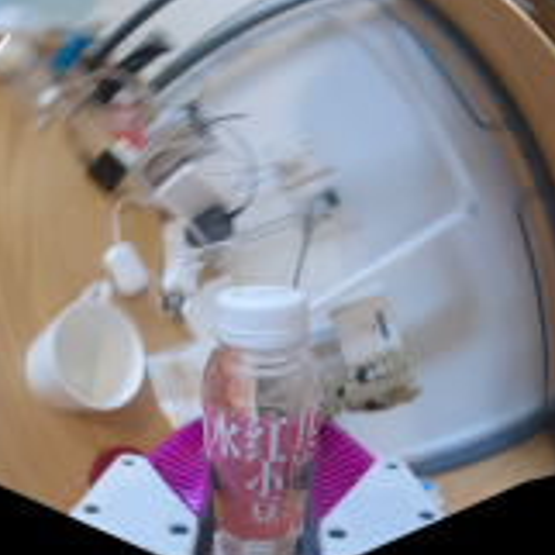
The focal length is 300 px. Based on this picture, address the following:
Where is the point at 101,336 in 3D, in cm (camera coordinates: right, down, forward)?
(-13.9, 4.5, 20.6)

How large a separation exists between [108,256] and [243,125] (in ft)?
1.025

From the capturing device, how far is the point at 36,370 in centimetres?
16.1

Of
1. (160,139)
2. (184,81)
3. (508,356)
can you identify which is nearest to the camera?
(160,139)

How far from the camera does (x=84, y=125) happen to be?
1.025 ft

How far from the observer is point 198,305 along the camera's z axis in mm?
382

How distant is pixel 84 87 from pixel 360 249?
1.633 feet

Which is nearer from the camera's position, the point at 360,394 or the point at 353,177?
the point at 360,394

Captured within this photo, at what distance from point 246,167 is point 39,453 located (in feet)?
1.534

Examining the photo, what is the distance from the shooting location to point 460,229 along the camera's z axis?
377mm

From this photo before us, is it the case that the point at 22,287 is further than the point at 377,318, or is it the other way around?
the point at 377,318

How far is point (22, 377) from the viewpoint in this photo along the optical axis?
16.4 cm

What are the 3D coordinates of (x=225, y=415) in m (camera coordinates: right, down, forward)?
(-0.018, 0.048, 0.097)

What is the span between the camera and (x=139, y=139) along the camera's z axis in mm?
406

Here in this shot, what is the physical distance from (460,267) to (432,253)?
1.92 inches

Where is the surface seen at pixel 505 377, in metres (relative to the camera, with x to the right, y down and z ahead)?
(0.383, 0.156, 0.369)

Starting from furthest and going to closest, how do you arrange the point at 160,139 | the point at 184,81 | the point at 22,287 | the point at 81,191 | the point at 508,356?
the point at 184,81 → the point at 508,356 → the point at 160,139 → the point at 81,191 → the point at 22,287

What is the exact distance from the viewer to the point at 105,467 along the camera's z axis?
19.6 cm

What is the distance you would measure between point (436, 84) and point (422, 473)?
0.636m

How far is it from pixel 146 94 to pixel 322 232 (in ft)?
1.387

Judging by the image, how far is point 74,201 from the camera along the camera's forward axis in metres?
0.276

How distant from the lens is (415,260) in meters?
0.406

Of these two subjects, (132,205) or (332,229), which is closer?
(132,205)
